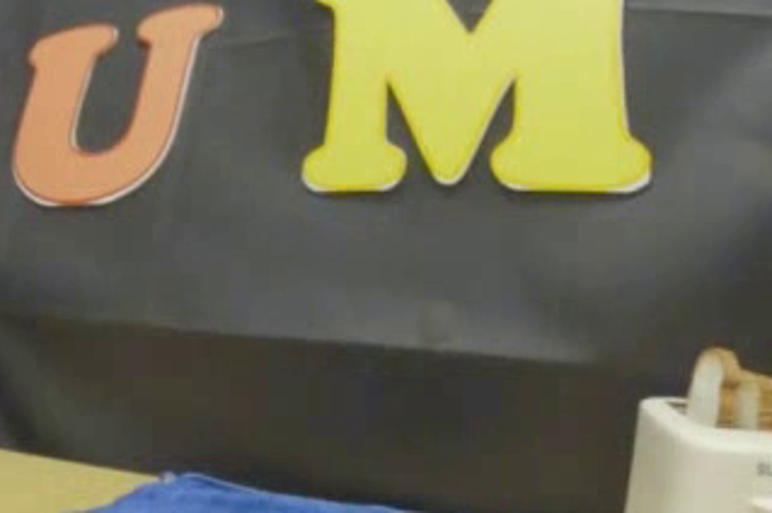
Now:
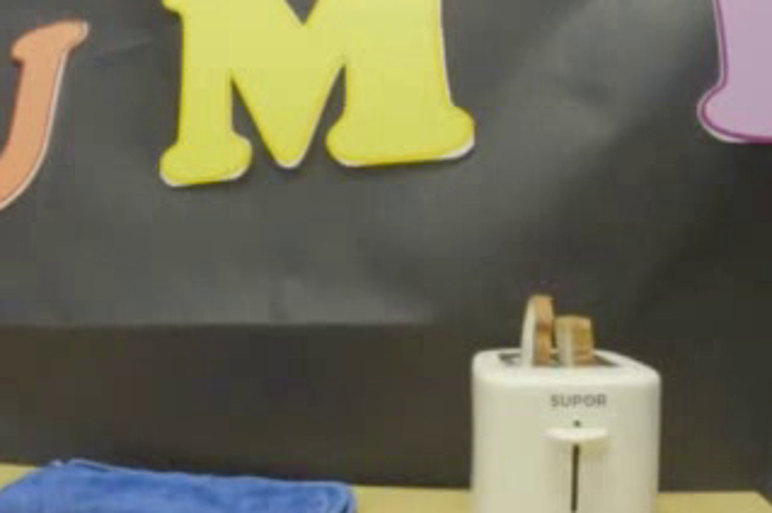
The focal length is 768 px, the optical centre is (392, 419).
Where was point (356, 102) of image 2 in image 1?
[525, 122]
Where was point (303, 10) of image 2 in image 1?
[470, 19]
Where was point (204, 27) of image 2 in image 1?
[359, 26]
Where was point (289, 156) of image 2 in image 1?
[448, 172]
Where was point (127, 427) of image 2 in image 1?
[245, 440]
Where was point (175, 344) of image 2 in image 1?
[308, 359]
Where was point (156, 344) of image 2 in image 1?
[286, 357]
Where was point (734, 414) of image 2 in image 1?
out of view
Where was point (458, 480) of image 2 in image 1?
out of view
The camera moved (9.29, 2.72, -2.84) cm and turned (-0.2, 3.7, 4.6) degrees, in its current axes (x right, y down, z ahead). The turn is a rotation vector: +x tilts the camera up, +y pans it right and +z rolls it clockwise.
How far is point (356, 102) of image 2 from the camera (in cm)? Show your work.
Match in image 1: (525, 122)
Lens distortion: too large to triangulate
Depth ≈ 71.0 cm
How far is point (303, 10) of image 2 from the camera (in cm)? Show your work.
Match in image 1: (470, 19)
Lens distortion: too large to triangulate
Depth ≈ 71.8 cm
